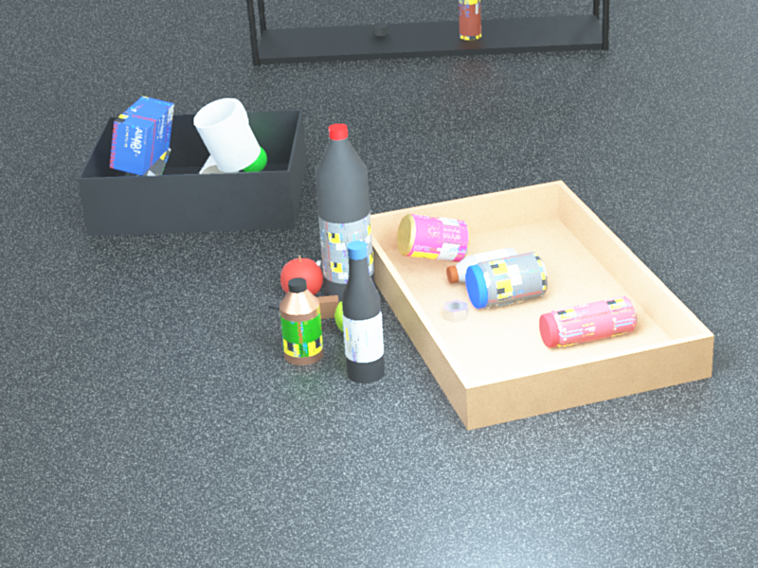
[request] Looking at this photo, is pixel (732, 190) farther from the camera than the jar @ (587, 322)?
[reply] yes
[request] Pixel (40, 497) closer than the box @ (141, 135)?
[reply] yes
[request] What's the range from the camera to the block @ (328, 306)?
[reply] Maybe 2.52 m.
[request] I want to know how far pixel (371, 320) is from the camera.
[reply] Around 2.29 m.
